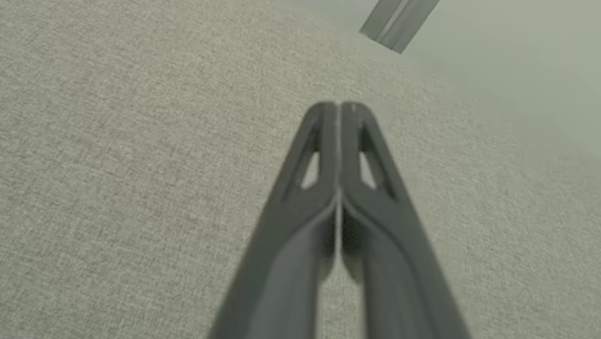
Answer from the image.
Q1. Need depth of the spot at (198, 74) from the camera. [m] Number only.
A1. 0.326

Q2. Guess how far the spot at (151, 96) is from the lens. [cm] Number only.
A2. 29.5

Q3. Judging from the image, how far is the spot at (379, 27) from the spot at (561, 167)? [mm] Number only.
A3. 419

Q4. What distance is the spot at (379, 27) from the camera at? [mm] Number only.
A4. 818

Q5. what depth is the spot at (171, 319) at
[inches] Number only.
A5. 8.8

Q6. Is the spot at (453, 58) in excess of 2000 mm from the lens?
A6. nope

